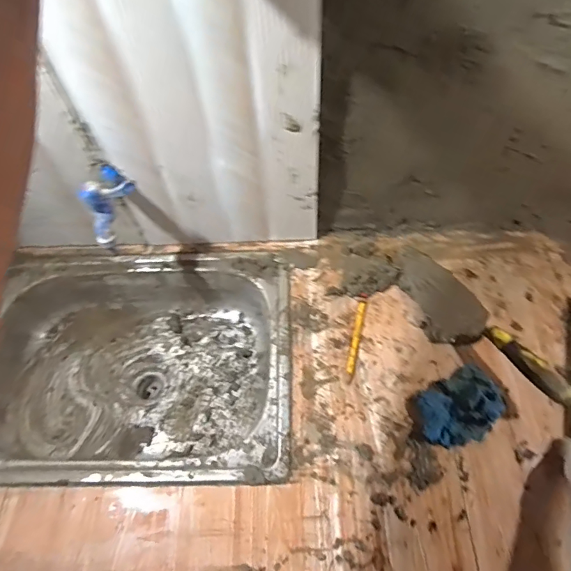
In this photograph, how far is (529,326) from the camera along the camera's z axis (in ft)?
2.266

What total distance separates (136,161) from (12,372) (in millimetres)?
471

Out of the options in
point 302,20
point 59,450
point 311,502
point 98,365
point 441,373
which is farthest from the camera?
point 98,365

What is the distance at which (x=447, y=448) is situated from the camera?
0.584m

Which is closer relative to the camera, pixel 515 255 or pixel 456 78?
pixel 456 78

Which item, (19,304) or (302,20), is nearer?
(302,20)

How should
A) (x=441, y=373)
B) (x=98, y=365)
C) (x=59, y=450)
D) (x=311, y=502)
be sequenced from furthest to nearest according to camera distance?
(x=98, y=365) > (x=59, y=450) > (x=441, y=373) > (x=311, y=502)

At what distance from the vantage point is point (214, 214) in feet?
2.530

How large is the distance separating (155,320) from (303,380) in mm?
388

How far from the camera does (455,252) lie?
77.8 cm

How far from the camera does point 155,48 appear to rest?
20.89 inches

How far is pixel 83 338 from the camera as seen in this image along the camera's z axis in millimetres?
882

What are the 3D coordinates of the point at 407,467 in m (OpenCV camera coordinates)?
(0.166, 0.249, 0.573)

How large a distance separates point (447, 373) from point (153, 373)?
1.750ft

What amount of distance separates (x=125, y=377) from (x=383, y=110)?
2.131ft

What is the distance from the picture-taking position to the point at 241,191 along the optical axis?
0.724m

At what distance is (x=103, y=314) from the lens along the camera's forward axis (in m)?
0.894

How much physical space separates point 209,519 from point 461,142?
0.640m

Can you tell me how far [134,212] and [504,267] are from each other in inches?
25.63

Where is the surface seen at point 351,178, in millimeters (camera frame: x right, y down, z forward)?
(110, -176, 728)

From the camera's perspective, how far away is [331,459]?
584 millimetres

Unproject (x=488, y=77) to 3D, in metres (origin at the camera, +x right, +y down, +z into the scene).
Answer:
(0.263, -0.267, 0.576)
